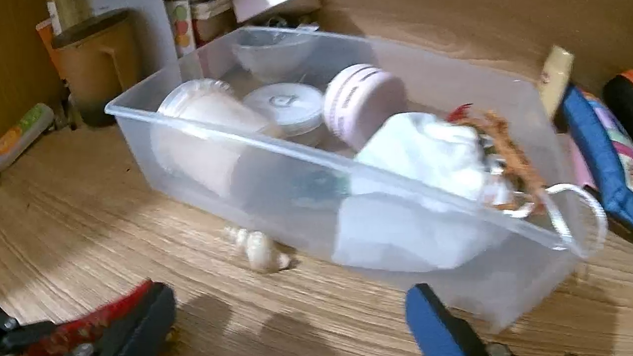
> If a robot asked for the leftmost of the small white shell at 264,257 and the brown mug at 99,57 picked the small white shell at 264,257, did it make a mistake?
Yes.
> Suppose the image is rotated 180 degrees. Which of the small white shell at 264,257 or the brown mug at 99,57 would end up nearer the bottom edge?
The brown mug.
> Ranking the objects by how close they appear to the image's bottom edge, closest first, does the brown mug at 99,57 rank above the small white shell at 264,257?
No.
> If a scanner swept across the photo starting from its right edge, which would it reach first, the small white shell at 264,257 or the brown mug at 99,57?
The small white shell.
